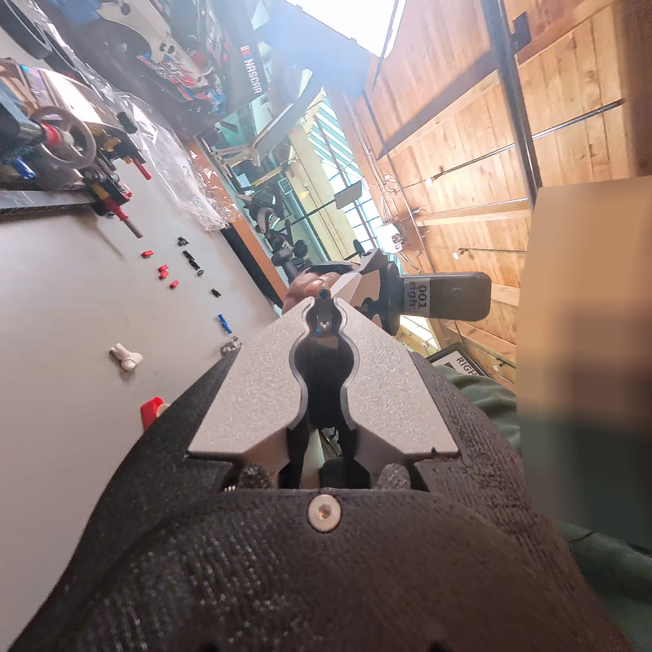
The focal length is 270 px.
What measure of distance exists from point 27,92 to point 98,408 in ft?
0.473

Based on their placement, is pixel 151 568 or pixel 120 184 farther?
pixel 120 184

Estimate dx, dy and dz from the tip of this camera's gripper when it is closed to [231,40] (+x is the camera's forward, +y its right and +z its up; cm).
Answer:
(31.2, -16.1, 47.1)

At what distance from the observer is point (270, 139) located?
44.44 inches

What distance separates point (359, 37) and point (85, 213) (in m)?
0.632

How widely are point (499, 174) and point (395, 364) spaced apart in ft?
13.298

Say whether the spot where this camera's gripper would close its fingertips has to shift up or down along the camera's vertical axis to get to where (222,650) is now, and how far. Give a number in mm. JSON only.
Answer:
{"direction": "down", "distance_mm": 58}

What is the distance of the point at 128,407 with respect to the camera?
138 millimetres

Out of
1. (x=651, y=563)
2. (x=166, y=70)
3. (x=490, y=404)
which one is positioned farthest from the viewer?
(x=166, y=70)

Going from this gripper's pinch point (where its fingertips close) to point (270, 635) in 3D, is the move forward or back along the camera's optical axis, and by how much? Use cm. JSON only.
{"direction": "back", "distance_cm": 11.5}

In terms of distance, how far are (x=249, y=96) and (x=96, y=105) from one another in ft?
1.781

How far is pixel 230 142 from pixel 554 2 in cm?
284.9

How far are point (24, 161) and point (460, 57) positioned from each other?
159.81 inches

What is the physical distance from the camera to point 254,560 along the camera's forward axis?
1.74 inches

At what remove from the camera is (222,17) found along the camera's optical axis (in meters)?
0.433

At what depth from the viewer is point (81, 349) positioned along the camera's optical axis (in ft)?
0.431

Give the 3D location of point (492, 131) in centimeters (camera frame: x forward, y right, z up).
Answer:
(293.2, 178.9, 208.4)

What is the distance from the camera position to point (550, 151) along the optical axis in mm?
2535

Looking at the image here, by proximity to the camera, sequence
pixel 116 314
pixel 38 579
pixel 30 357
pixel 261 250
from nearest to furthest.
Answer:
1. pixel 38 579
2. pixel 30 357
3. pixel 116 314
4. pixel 261 250

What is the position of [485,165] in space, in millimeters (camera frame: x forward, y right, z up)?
(3262, 1901, 1913)

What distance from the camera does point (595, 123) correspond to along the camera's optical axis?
7.029 feet

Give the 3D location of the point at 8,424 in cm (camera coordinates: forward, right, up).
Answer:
(9.0, -10.5, -3.3)

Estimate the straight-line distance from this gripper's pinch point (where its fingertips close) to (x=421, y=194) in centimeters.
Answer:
529.6

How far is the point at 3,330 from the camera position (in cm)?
10.4

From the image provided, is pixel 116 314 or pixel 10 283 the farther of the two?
pixel 116 314

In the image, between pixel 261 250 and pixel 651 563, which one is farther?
pixel 261 250

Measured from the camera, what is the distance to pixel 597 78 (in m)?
1.985
